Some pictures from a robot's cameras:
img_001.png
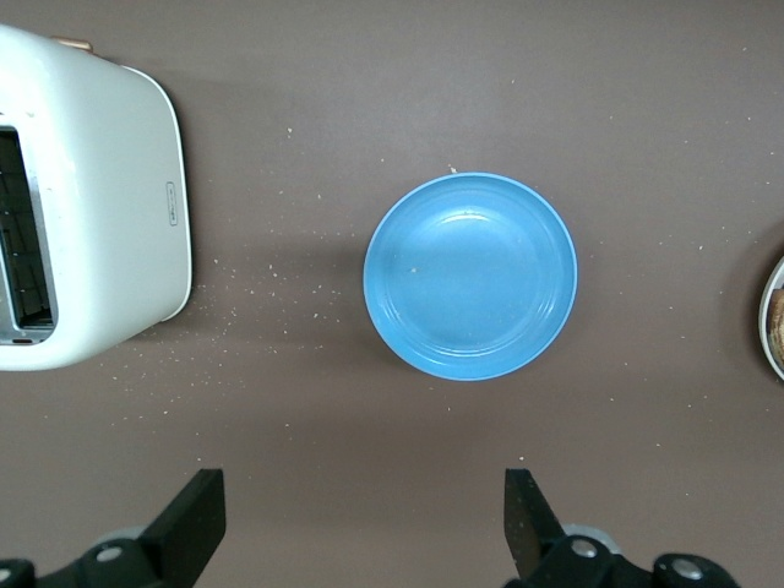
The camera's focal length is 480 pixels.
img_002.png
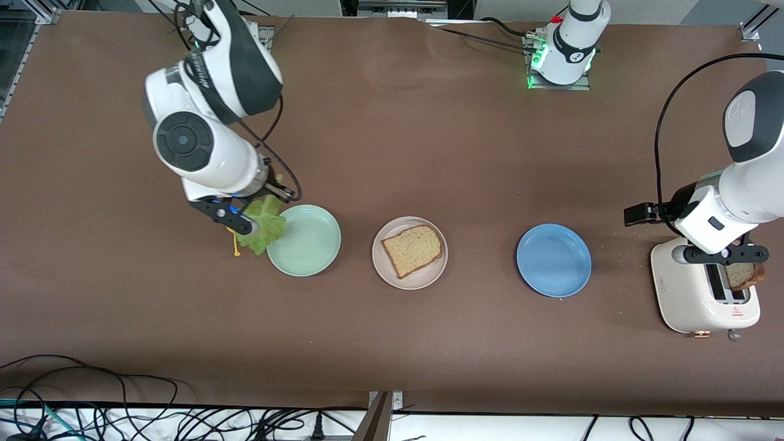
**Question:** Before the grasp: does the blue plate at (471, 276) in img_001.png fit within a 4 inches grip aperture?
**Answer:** nope

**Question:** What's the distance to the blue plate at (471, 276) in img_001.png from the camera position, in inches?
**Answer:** That's 18.1 inches.

